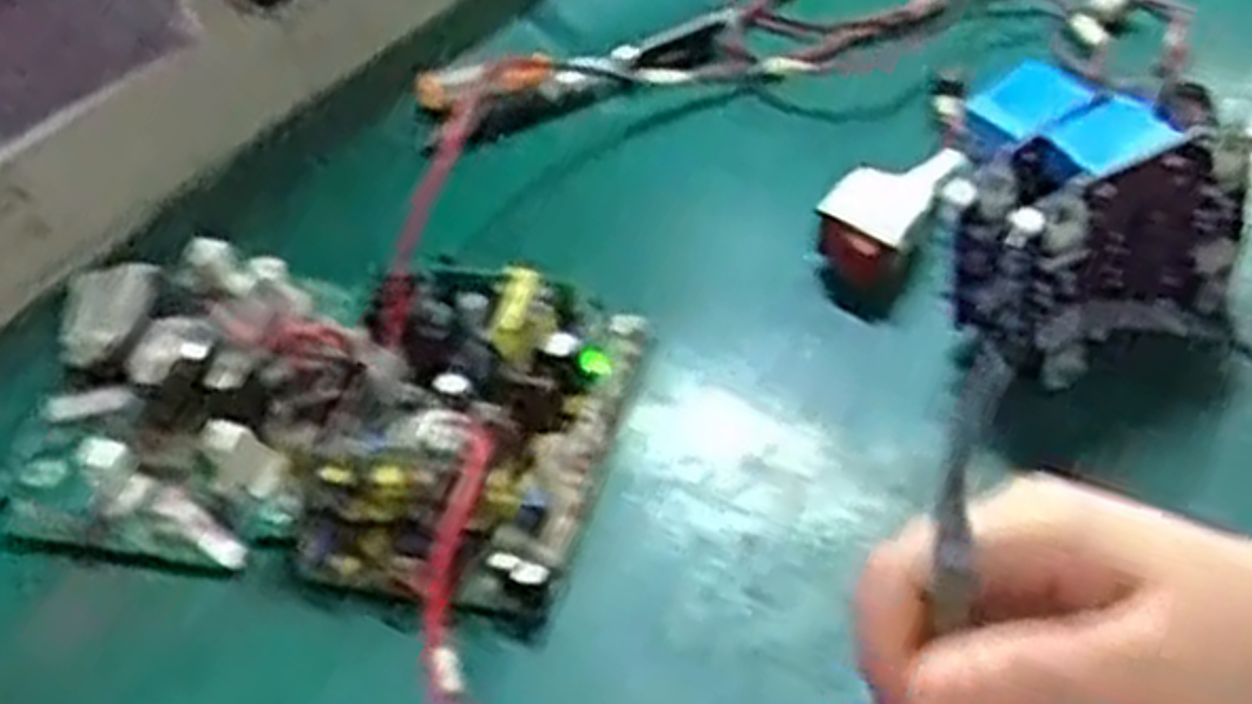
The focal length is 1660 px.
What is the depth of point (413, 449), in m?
0.530
